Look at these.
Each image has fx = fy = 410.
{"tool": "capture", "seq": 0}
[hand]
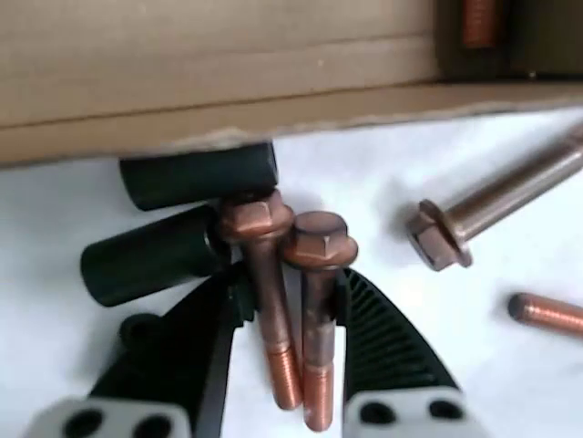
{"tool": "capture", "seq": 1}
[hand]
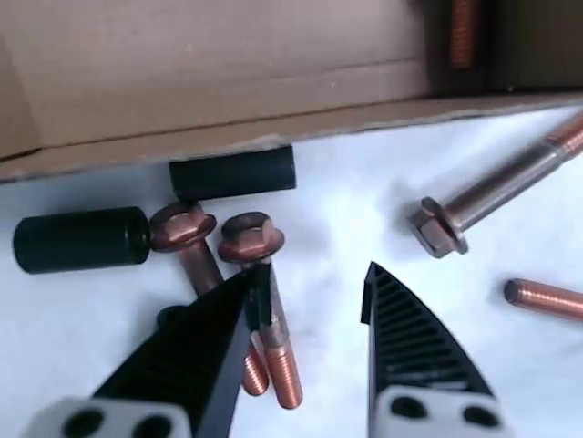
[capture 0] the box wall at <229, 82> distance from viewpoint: 10.7cm
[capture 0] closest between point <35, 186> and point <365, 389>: Point <365, 389>
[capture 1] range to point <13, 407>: 16.2cm
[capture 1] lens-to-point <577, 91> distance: 9.5cm
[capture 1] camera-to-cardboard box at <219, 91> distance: 13.2cm
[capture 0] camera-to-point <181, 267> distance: 10.7cm
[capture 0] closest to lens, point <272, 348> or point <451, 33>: Point <451, 33>
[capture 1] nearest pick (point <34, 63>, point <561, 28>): Point <561, 28>
